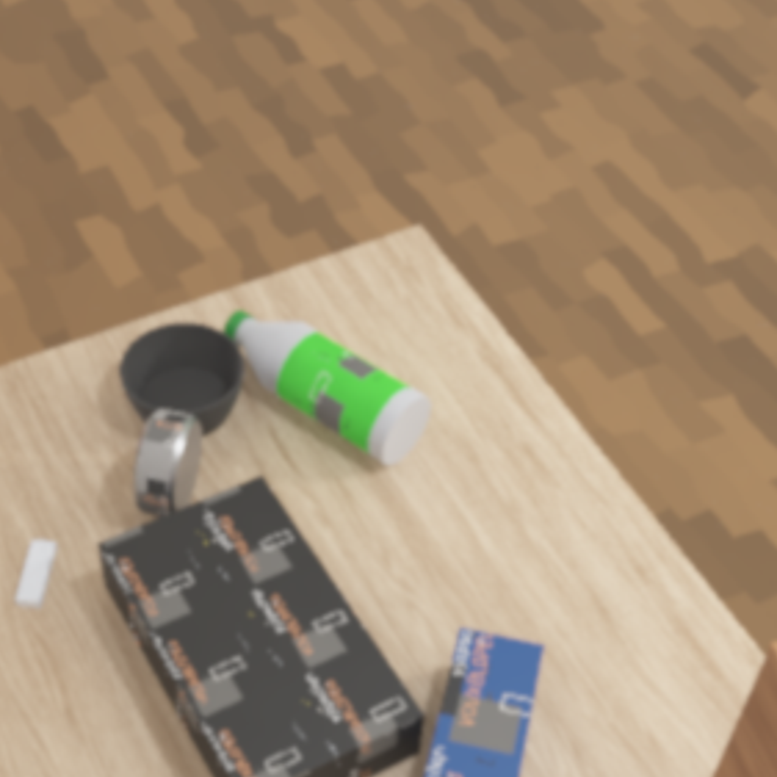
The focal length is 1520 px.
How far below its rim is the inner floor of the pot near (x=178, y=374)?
roughly 4.3 centimeters
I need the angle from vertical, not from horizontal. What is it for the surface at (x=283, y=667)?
roughly 90 deg
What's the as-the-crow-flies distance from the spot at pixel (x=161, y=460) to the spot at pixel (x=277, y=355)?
roughly 16.0 centimeters
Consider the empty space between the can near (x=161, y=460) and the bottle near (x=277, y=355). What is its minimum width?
roughly 8.3 centimeters
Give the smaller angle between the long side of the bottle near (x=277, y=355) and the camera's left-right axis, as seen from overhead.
roughly 38 deg
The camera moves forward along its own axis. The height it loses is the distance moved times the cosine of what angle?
roughly 43 deg
